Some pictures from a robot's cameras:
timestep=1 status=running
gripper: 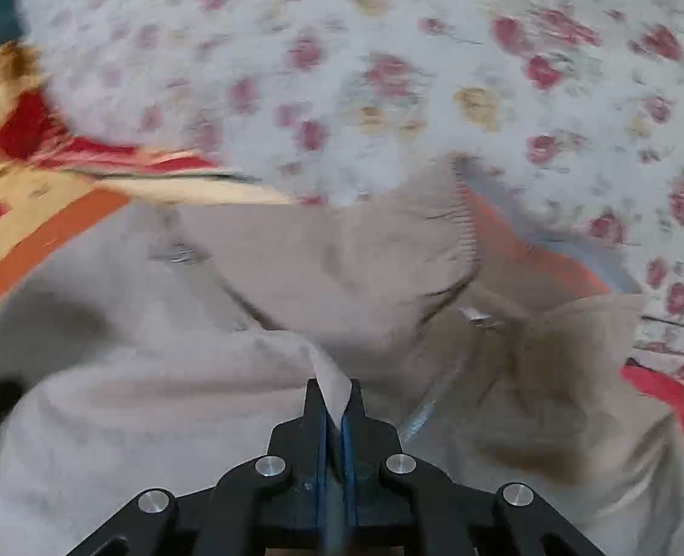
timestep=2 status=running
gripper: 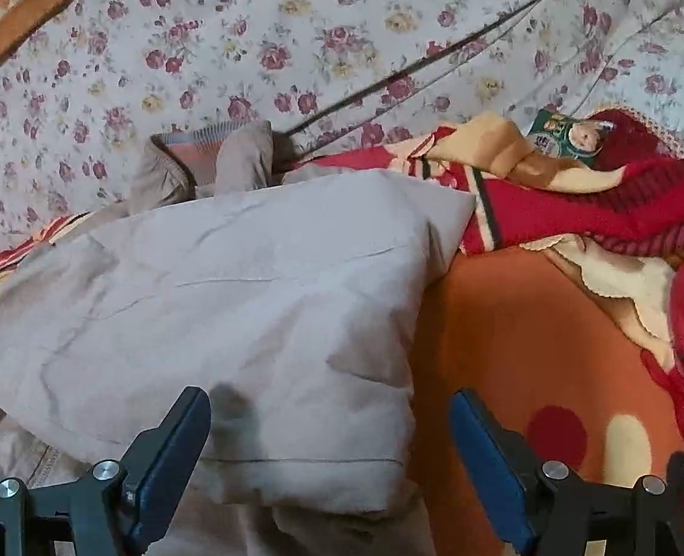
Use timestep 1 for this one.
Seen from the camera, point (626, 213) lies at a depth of 167 mm.
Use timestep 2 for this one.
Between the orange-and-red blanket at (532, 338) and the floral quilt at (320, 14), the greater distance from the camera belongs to the floral quilt.
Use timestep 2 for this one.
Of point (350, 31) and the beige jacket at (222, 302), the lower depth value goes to the beige jacket at (222, 302).
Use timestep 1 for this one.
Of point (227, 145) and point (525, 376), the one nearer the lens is point (525, 376).
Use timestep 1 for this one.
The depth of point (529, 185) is 187 mm.
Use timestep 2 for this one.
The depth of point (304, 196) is 214 mm.
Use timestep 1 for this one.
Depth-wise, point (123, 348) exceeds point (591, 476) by 49 mm.
